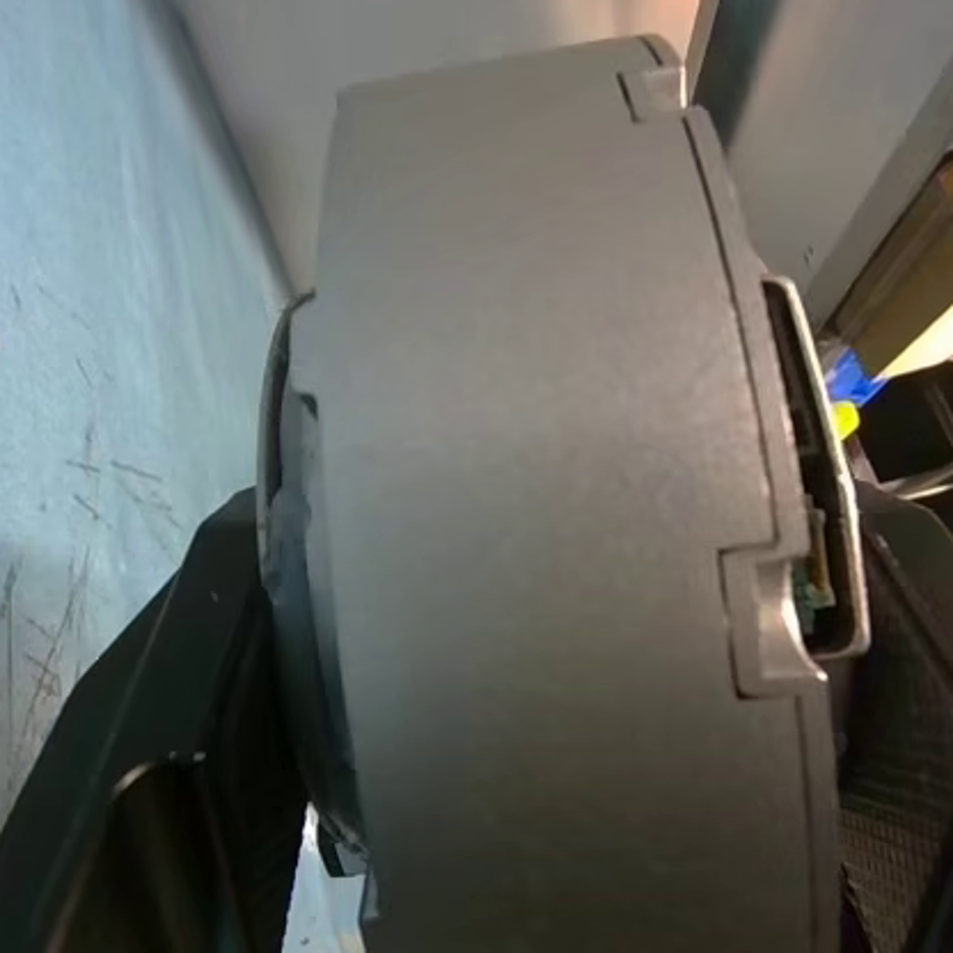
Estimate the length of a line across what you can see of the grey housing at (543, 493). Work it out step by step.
Real size: about 4.9 cm
Edges: (260, 493), (853, 493)
Size in pixels = 853 - 260 = 593 px
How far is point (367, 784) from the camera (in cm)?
6.2
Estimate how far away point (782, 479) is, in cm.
6.3
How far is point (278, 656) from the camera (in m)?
0.074
